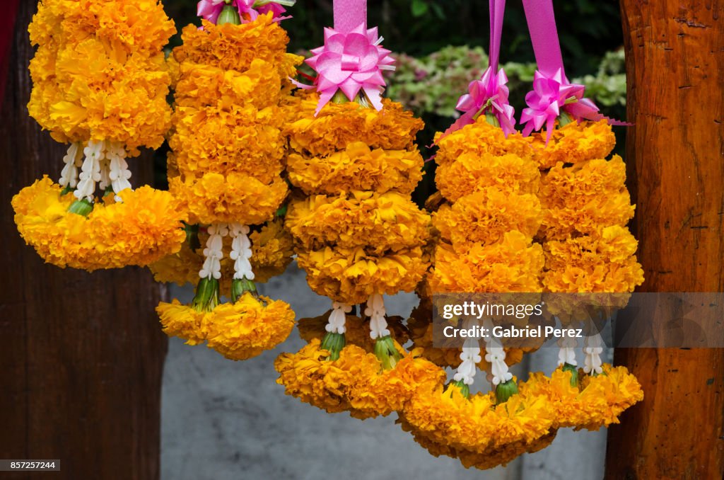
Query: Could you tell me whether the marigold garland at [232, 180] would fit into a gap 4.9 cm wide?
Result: no
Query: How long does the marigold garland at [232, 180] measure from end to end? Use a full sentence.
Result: The physical length of the marigold garland at [232, 180] comes to roughly 17.9 cm.
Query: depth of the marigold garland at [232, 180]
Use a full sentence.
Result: Along the camera's viewing axis, the marigold garland at [232, 180] is 59.9 cm out.
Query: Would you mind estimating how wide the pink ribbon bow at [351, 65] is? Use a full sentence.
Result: From the image, the width of the pink ribbon bow at [351, 65] is estimated at 4.4 cm.
